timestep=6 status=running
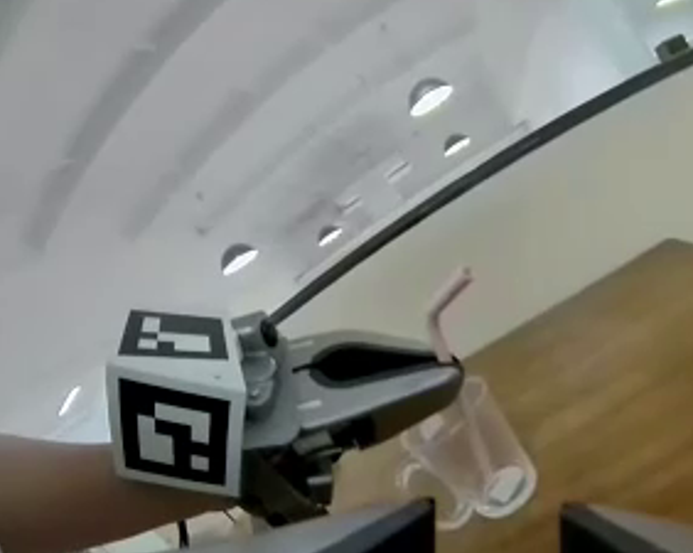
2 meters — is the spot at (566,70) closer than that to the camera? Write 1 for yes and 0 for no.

0

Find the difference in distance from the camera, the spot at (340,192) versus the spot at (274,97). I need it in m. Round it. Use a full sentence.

The camera's distance to the spot at (340,192) is greater than its distance to the spot at (274,97) by 2.0 meters.

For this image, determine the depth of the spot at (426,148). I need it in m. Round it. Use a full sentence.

From the viewpoint of this photo, the spot at (426,148) is 5.8 meters away.

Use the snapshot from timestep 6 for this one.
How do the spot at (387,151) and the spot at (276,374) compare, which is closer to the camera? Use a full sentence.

Measured from the camera, the closer of the spot at (387,151) and the spot at (276,374) is the spot at (276,374).

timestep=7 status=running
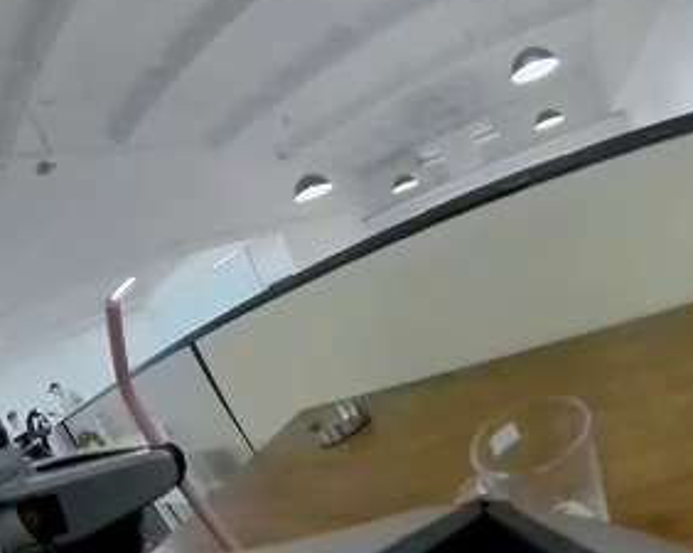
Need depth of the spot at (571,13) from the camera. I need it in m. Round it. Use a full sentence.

The spot at (571,13) sits 3.6 meters from the camera.

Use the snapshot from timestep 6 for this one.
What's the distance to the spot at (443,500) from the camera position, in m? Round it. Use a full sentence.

The camera is separated from the spot at (443,500) by 0.3 meters.

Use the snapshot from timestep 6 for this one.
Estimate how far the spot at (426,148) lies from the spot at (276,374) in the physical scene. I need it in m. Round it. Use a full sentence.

The 3D distance between the spot at (276,374) and the spot at (426,148) comes to 6.1 meters.

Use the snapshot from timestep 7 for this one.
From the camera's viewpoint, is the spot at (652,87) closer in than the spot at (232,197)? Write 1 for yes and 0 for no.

1

